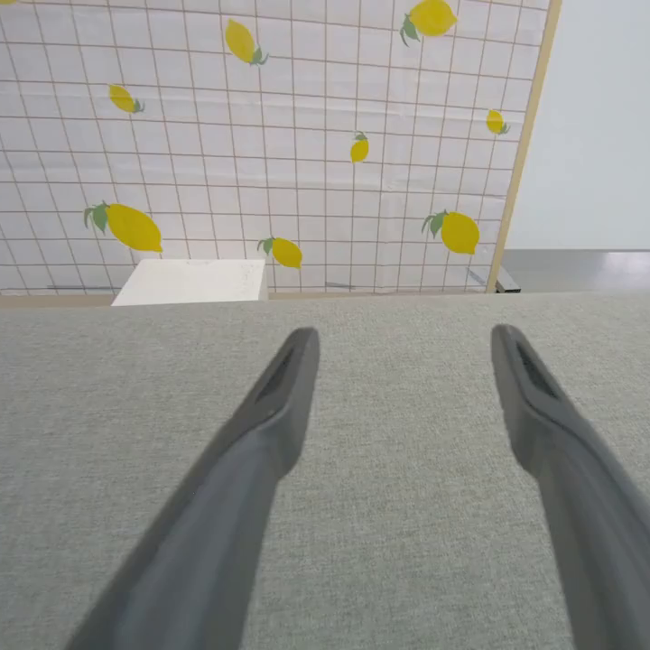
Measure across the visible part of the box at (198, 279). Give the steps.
True span ~ 22.4 cm
Endpoints: (125, 283), (263, 277)
Span in the image = sqrt((263 - 125)**2 + (283 - 277)**2) = 138 px
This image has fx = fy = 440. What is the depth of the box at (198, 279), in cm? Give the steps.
Depth = focal length * true span / span in the image = 440 * 22.4 / 138 = 71.4 cm
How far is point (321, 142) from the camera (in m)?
0.723
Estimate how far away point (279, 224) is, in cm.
78.9
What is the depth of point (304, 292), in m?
0.873
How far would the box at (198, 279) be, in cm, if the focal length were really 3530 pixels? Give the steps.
Depth = focal length * true span / span in the image = 3530 * 22.4 / 138 = 573.0 cm
